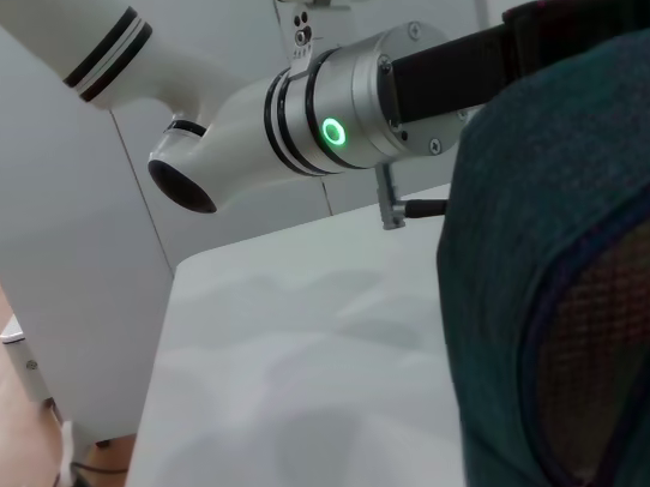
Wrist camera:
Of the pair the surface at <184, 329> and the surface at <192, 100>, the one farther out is the surface at <184, 329>.
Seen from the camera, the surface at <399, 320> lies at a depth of 47.0 cm.
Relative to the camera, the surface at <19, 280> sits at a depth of 145.4 cm.
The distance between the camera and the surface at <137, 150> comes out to 137.3 cm.
